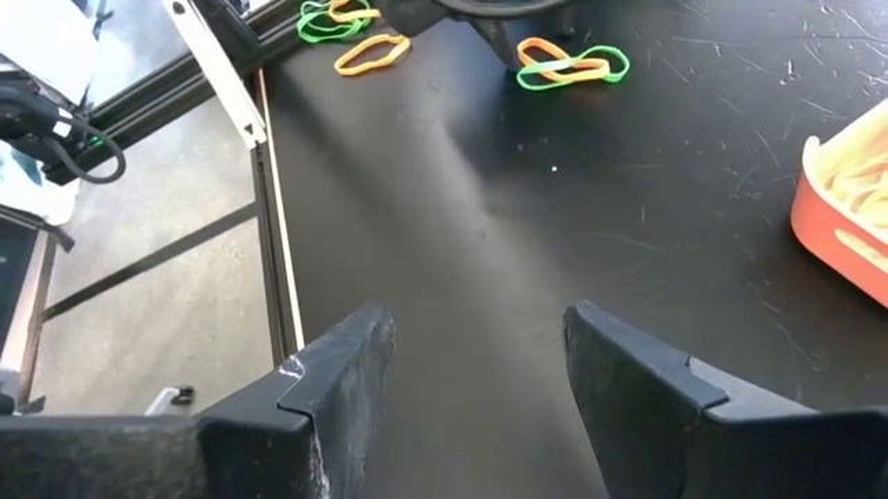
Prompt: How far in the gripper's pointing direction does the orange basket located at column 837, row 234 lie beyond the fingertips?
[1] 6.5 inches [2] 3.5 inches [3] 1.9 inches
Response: 2

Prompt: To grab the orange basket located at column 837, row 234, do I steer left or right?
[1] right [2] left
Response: 1

